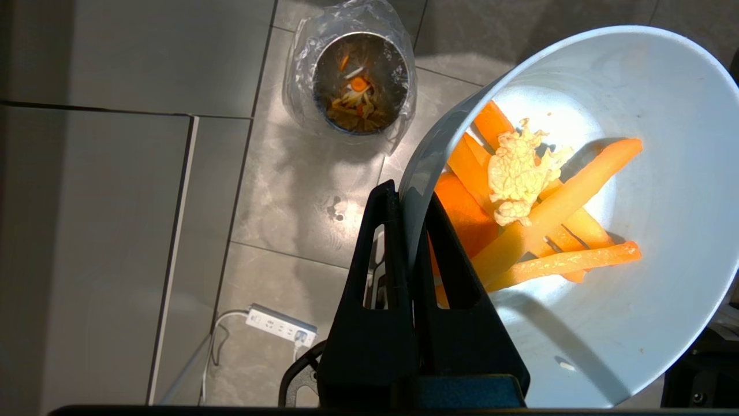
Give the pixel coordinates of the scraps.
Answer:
(548, 214)

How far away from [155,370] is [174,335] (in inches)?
3.07

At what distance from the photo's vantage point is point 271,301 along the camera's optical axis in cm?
112.6

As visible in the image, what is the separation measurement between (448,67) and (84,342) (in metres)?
0.940

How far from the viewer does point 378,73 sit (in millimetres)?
748

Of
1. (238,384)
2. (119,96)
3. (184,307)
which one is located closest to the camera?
(119,96)

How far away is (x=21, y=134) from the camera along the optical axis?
0.282 m

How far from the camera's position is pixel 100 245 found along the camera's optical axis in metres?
0.418

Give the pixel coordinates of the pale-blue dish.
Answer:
(635, 324)

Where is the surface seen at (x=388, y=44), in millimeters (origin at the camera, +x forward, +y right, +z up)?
(700, 34, 316)

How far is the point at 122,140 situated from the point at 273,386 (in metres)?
1.010

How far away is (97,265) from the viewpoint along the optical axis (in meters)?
0.422

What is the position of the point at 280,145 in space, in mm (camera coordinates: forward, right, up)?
(1011, -241, 184)

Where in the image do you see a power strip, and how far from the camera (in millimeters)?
(281, 326), 1113 millimeters

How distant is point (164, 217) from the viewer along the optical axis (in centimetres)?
56.6

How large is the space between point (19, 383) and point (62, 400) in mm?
91

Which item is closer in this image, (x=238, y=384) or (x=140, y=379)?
(x=140, y=379)

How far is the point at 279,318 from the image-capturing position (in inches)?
43.90

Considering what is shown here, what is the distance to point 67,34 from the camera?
30.2cm

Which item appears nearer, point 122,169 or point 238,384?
point 122,169

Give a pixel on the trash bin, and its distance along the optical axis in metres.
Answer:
(360, 86), 0.913 metres
